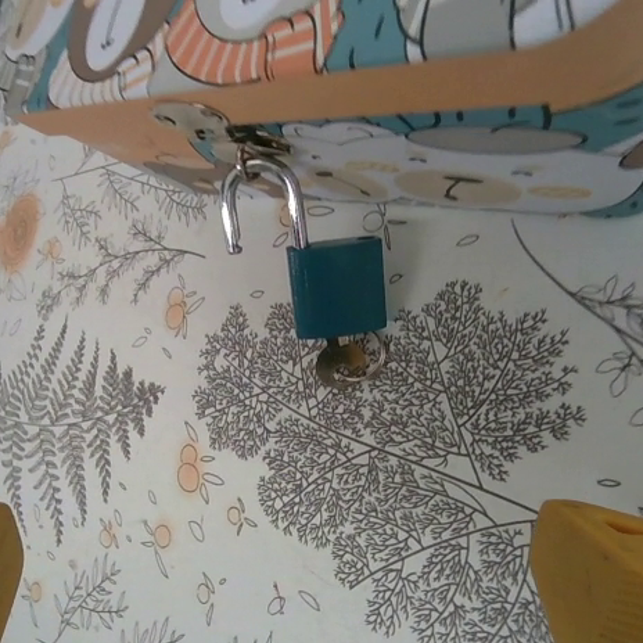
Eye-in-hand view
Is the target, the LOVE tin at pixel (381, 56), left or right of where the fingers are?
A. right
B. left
A. right

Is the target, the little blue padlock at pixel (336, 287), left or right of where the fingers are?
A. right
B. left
A. right

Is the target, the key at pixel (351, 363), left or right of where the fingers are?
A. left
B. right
B. right

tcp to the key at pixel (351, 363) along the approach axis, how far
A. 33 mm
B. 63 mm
B. 63 mm

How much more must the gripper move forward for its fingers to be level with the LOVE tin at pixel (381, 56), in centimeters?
1.8 cm

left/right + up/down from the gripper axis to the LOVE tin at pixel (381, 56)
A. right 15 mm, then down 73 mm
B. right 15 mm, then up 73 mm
B. right 15 mm, then up 73 mm

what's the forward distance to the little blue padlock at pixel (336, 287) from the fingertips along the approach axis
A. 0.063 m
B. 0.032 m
A. 0.063 m

